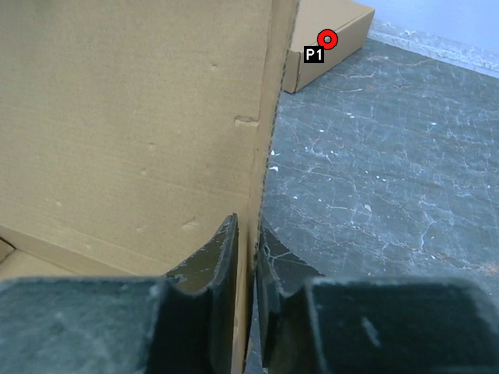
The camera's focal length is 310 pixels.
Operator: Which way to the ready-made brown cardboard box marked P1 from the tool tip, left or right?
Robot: To reach the ready-made brown cardboard box marked P1, the hand has to go right.
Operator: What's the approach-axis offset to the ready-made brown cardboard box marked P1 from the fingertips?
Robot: Depth-wise, along the approach, the ready-made brown cardboard box marked P1 lies in front of the fingers by 0.338 m.
